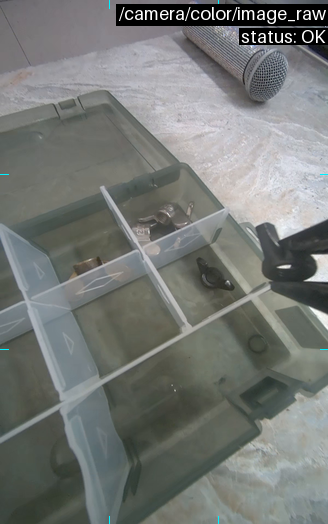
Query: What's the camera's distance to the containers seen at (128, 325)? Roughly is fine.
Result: Somewhere near 16 cm.
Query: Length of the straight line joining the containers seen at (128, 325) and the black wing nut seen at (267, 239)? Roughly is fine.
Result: ~13 cm
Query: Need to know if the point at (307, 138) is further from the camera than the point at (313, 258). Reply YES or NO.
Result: YES
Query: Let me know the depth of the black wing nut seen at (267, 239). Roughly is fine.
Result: 9 cm, roughly.
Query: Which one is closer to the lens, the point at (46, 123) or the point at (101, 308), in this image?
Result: That's the point at (101, 308).
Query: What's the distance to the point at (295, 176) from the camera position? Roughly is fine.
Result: It's about 23 cm away.
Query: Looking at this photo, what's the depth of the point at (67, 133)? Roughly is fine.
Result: Roughly 24 cm.
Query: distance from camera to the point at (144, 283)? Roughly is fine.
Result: The camera is 17 cm from the point at (144, 283).
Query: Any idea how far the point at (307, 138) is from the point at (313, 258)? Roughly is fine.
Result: About 27 cm, straight-line.
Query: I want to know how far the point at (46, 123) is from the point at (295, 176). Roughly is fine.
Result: Roughly 31 cm in a straight line.
